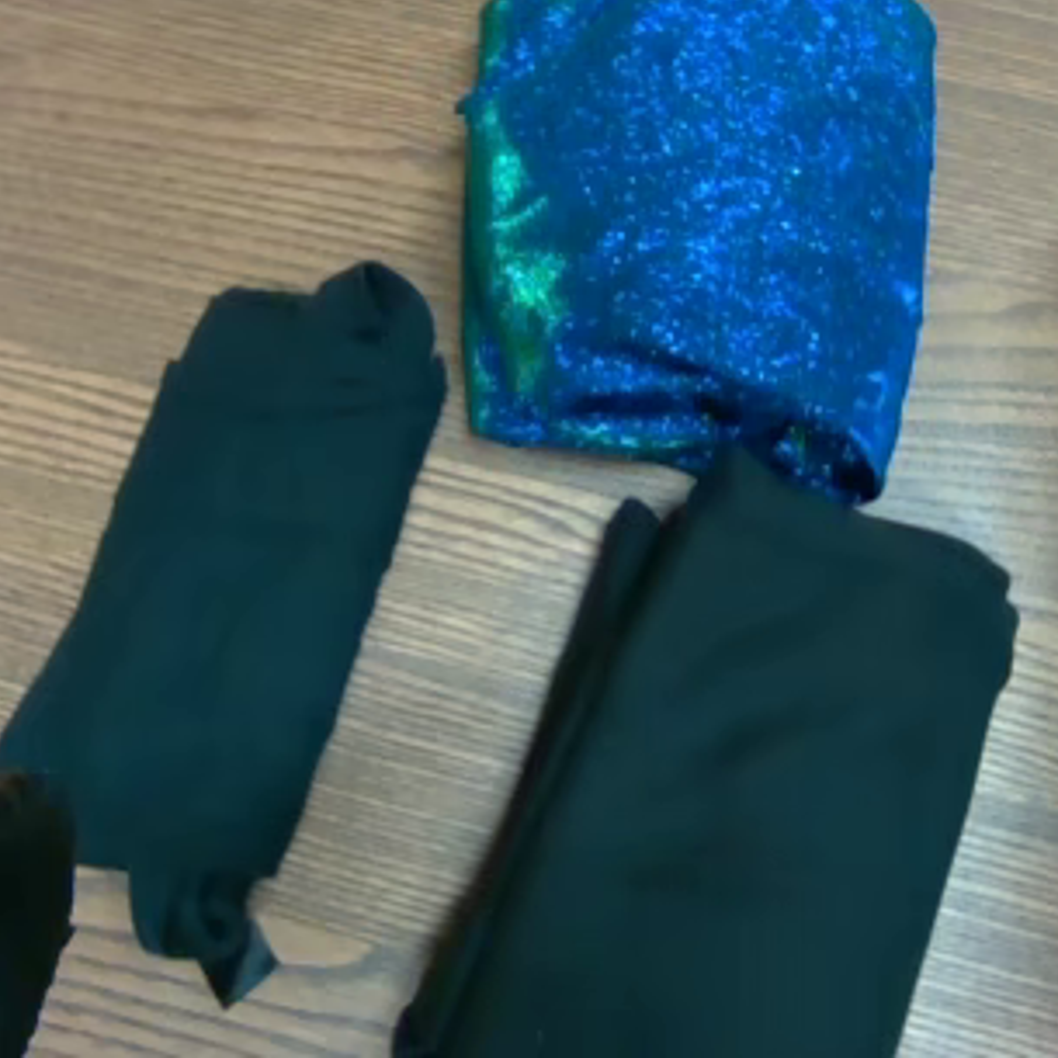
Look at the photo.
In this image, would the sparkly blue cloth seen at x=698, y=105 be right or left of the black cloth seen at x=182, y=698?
Right.

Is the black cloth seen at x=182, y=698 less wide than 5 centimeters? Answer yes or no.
No.

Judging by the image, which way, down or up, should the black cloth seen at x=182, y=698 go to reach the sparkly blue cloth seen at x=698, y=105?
Up.

